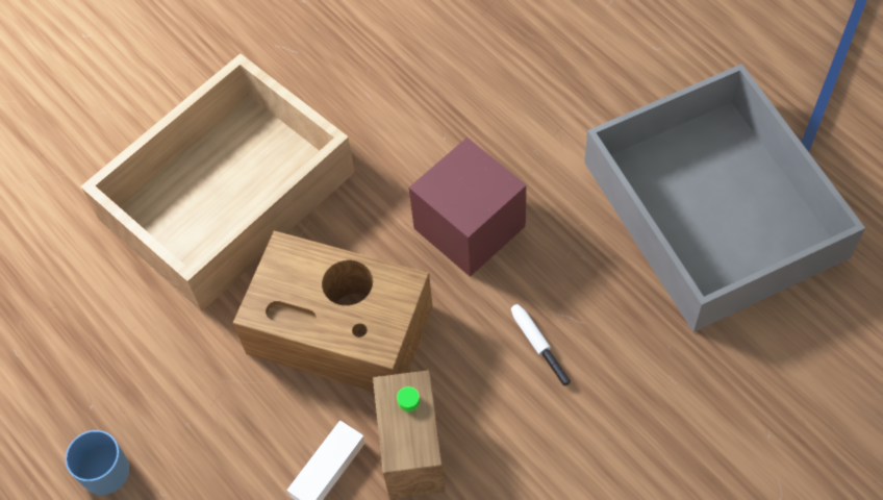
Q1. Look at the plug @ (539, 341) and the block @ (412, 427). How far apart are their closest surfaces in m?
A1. 0.082

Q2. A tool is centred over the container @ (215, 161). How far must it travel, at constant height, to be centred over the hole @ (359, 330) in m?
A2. 0.182

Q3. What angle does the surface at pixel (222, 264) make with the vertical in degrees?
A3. 0

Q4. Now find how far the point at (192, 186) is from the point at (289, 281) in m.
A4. 0.148

